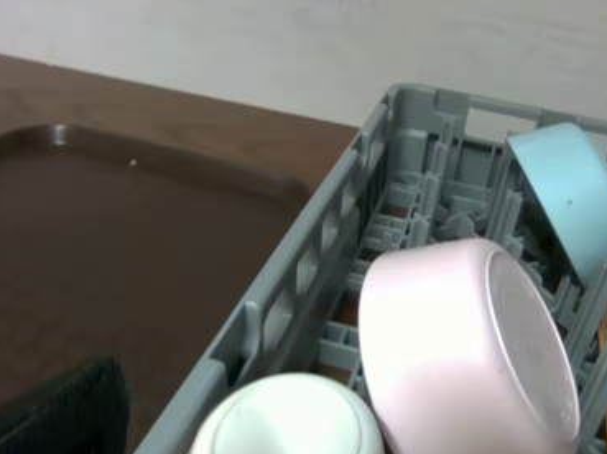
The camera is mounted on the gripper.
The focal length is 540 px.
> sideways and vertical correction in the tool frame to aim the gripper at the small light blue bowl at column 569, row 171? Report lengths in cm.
The gripper should go 12 cm right and 5 cm down.
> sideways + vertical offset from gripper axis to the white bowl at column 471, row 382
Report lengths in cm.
To center the white bowl at column 471, row 382 on the tool axis, the gripper moves 3 cm right and 7 cm down.
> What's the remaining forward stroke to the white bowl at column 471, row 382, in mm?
Something like 74 mm.
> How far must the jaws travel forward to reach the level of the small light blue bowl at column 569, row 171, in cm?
Close to 24 cm.
